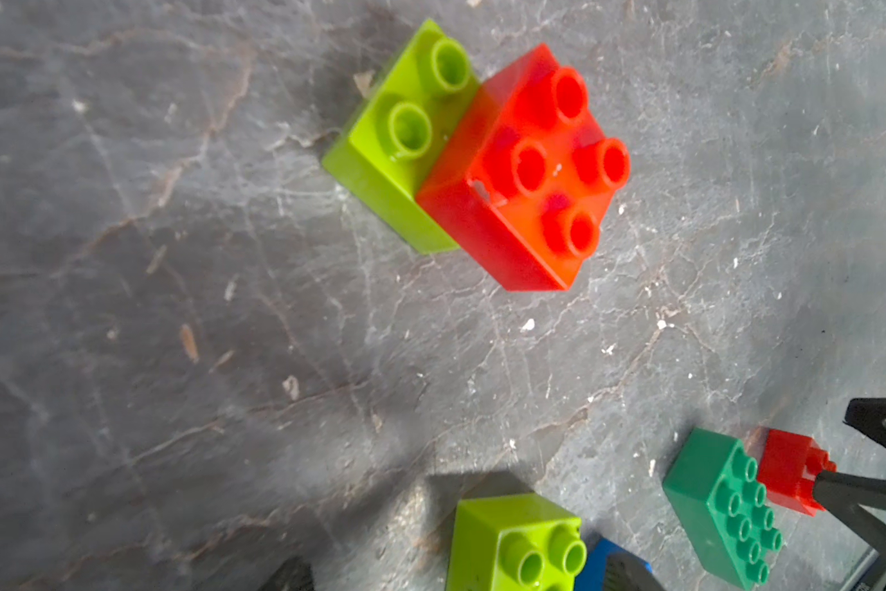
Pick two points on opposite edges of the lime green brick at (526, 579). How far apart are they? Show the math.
Physical size ~ 3.6 cm
Edges: (449, 570), (573, 585)
Size in pixels = sqrt((573 - 449)**2 + (585 - 570)**2) = 125 px
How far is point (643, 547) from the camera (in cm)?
17.7
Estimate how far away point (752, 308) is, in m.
0.216
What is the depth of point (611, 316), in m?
0.156
